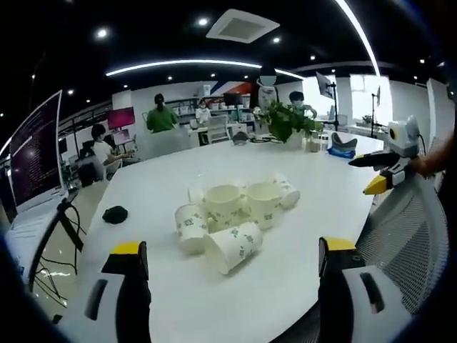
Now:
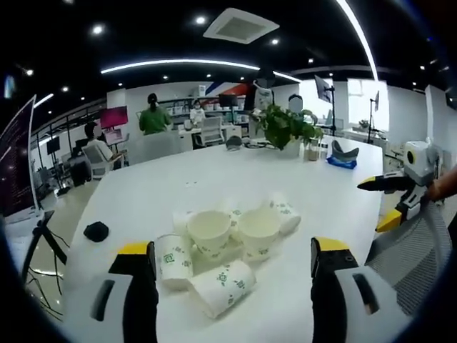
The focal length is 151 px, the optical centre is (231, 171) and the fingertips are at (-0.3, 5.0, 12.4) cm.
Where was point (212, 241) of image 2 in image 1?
[225, 205]
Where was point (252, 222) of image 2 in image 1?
[258, 192]
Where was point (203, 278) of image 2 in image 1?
[219, 234]
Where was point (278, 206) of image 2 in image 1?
[280, 183]
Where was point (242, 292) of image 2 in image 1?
[251, 247]
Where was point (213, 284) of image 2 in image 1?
[227, 236]
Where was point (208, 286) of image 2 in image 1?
[223, 238]
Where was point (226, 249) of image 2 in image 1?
[236, 217]
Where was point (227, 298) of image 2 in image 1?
[238, 249]
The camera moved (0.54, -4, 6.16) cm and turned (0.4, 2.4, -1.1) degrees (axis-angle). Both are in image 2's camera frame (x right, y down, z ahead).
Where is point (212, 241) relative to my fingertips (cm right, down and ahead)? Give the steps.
Same point in image 1: (225, 205)
Lens distortion: too large to triangulate
Estimated depth ≈ 21.4 cm
Right of the camera ≈ -3.0 cm
Down from the camera ≈ 10.7 cm
Offset = (right, down, depth) - fingertips = (-3.0, 10.7, 21.4) - (-0.3, 5.0, 12.4) = (-2.7, 5.7, 9.0) cm
Would the fingertips close on that exact spot? no
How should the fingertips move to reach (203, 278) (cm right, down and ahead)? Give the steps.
Same point in image 1: (219, 234)
Lens distortion: too large to triangulate
Estimated depth ≈ 15.4 cm
Right of the camera ≈ -3.6 cm
Down from the camera ≈ 13.5 cm
Offset = (right, down, depth) - fingertips = (-3.6, 13.5, 15.4) - (-0.3, 5.0, 12.4) = (-3.3, 8.5, 3.0) cm
Would the fingertips close on that exact spot? no
